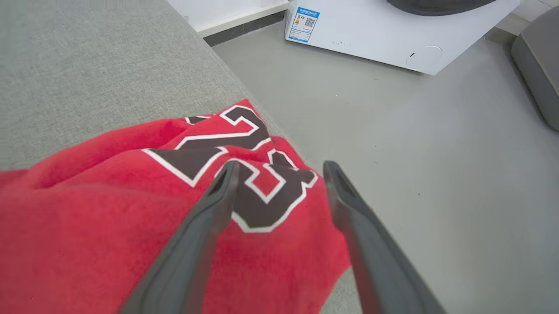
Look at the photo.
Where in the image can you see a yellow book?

I can't find the yellow book in this picture.

